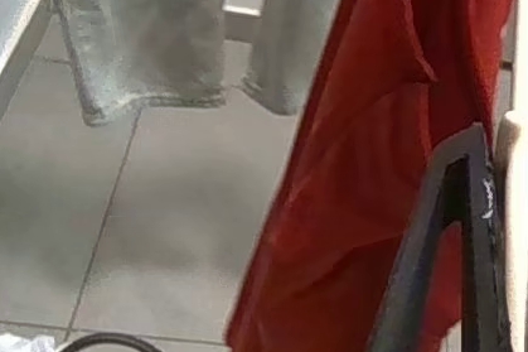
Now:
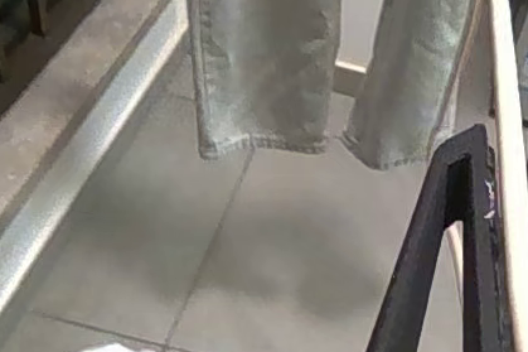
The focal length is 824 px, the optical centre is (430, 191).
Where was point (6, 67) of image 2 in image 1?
out of view
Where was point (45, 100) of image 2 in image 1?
out of view
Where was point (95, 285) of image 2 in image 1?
out of view
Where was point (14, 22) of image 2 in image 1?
out of view
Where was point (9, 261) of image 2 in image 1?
out of view
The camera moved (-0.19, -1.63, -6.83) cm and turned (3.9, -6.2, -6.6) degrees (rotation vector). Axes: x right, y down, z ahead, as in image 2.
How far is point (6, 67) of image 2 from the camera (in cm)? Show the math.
In image 1: out of view, so can't triangulate
Depth ~ 125.3 cm
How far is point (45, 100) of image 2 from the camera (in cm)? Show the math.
In image 1: out of view, so can't triangulate
Depth ~ 131.0 cm
